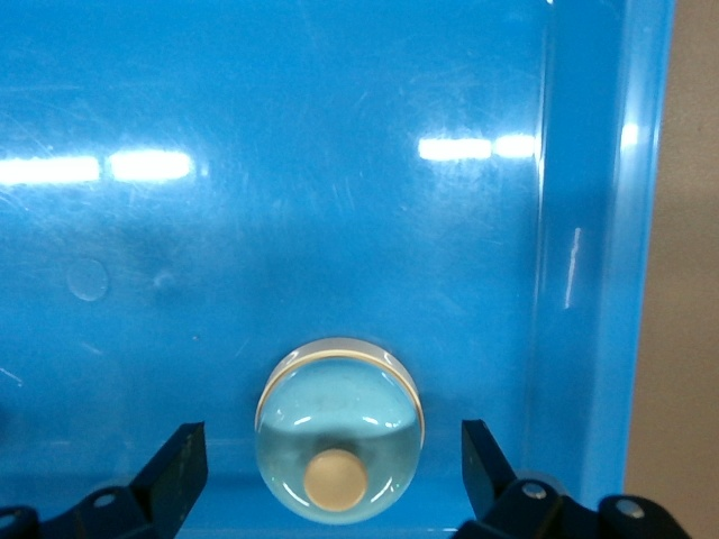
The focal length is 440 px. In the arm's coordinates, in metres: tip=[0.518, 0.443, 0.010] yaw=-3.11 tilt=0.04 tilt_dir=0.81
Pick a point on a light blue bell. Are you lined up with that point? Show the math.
Light blue bell: at (339, 427)
Where the gripper would land: (333, 429)
Offset right in the image ≈ 0.004 m
Offset up in the image ≈ 0.011 m
Image right, in the arm's axes = (cos(yaw), sin(yaw)) = (cos(-3.11), sin(-3.11)) = (-1.000, -0.032)
Image up, in the arm's axes = (-sin(yaw), cos(yaw)) = (0.032, -1.000)
Move = offset right × image right + offset up × image up = 0.004 × (-1.000, -0.032) + 0.011 × (0.032, -1.000) = (-0.004, -0.011) m
Goal = tip + move = (0.518, 0.443) + (-0.004, -0.011) = (0.514, 0.432) m
Length of the move = √((-0.004)² + (-0.011)²) = 0.012 m
Lined up (within 0.02 m)? 0.012 < 0.02, so yes
